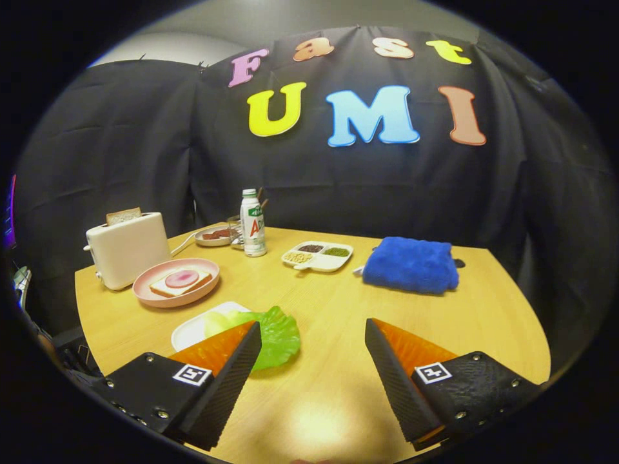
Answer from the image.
### distance from camera to pixel (189,185)?
[a] 2175 millimetres [b] 998 millimetres
[b] 998 millimetres

### Say which is more distant from the camera: pixel (282,274) or pixel (342,309).
[a] pixel (282,274) [b] pixel (342,309)
[a] pixel (282,274)

### Estimate how far from the lens pixel (150,241) is.
[a] 637 millimetres [b] 375 millimetres
[b] 375 millimetres

### Estimate the distance from the camera to pixel (210,165).
[a] 939 millimetres [b] 2007 millimetres
[a] 939 millimetres

### Which has the lower depth value, pixel (245,298) or pixel (289,206)?
[a] pixel (245,298) [b] pixel (289,206)
[a] pixel (245,298)

### Please estimate how far pixel (289,206) lies from pixel (245,298).
[a] 329 millimetres [b] 905 millimetres [c] 546 millimetres [d] 199 millimetres
[c] 546 millimetres

